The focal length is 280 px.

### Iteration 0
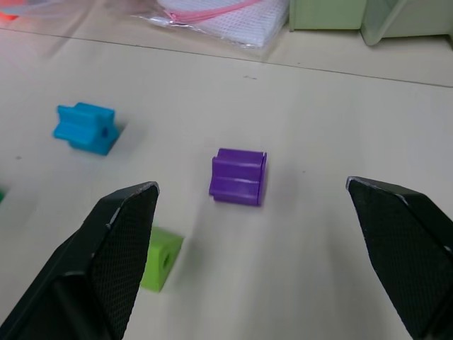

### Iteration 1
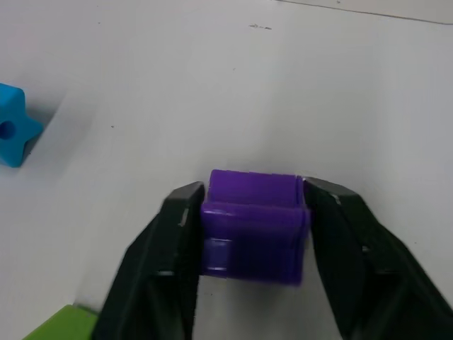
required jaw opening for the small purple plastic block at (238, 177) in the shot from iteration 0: 31 mm
